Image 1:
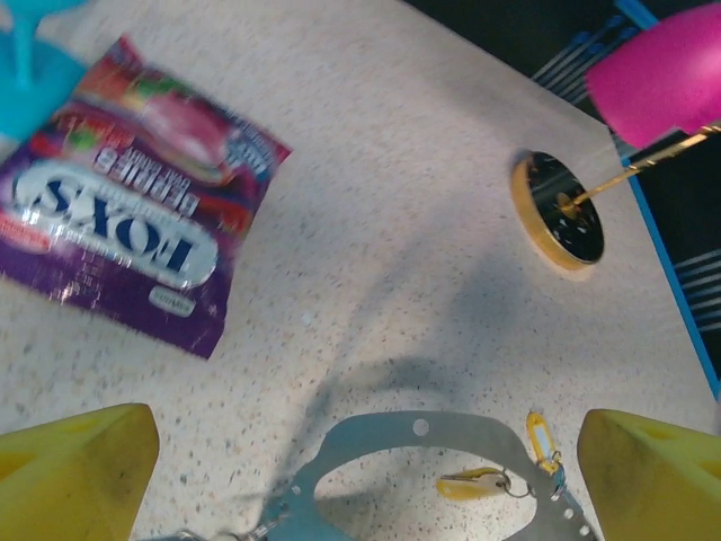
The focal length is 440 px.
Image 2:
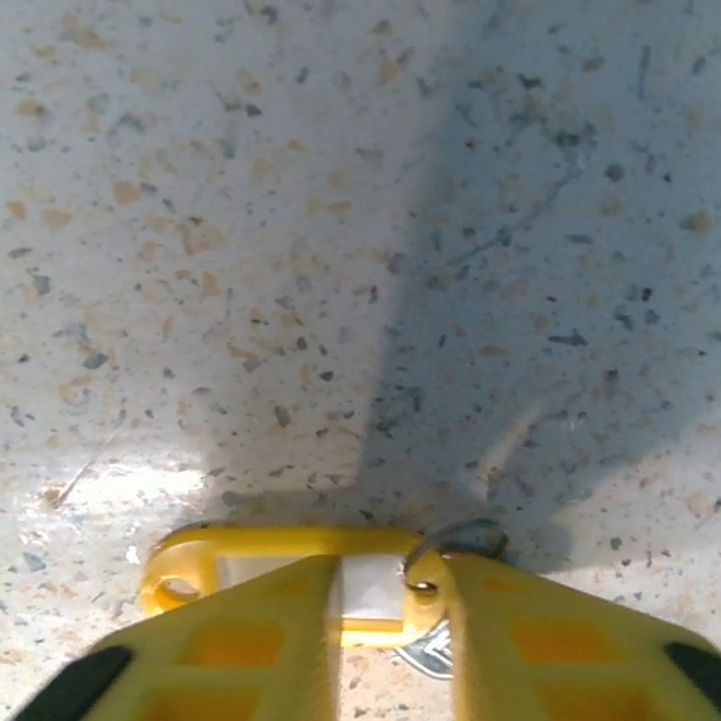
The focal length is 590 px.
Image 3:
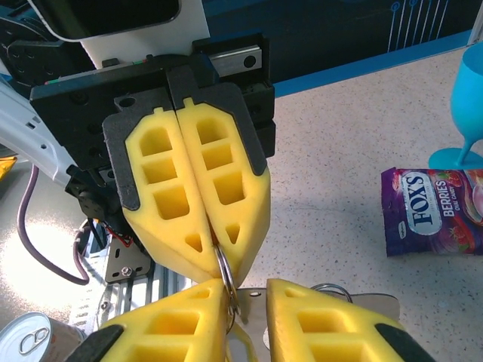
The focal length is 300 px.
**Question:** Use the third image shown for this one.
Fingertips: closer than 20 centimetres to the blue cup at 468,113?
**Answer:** No

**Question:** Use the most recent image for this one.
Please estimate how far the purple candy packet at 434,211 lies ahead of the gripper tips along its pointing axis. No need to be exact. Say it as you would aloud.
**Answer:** Twenty-four centimetres

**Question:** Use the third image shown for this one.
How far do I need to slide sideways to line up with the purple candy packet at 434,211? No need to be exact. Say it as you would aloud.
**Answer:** Right by twenty-three centimetres

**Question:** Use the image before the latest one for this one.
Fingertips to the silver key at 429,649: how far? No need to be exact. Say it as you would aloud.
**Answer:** Two centimetres

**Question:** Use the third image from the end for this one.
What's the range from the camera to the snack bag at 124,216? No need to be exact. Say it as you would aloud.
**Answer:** Twenty-two centimetres

